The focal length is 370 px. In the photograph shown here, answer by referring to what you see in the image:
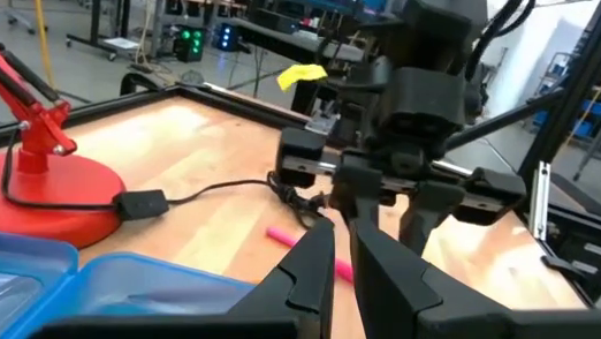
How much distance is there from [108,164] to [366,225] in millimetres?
445

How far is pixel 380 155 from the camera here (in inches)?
10.73

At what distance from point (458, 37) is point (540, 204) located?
54.7 cm

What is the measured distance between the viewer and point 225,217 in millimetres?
434

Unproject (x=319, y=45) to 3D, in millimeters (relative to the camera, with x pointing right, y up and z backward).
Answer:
(62, 406, -1217)

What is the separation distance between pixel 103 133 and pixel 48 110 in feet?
0.684

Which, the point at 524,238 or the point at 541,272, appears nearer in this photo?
the point at 541,272

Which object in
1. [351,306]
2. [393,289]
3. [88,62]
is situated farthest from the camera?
[88,62]

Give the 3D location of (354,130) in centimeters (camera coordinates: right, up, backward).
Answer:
(10.8, 7.8, -75.6)

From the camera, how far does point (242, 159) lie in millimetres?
592

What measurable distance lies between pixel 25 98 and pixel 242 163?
30.1cm

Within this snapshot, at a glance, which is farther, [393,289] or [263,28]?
[263,28]

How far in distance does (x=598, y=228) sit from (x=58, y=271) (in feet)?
2.854

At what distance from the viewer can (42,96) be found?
334 millimetres

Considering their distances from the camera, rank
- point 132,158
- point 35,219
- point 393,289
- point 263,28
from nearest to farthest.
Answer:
1. point 393,289
2. point 35,219
3. point 132,158
4. point 263,28

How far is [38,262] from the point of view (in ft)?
0.925

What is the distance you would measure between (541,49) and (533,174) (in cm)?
452.4

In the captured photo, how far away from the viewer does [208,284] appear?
285mm

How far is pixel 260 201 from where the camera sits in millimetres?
490

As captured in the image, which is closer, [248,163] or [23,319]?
[23,319]

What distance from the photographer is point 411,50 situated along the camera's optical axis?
0.267 m

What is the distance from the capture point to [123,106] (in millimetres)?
628

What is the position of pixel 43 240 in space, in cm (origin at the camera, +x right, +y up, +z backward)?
(-19.7, -5.4, -28.4)
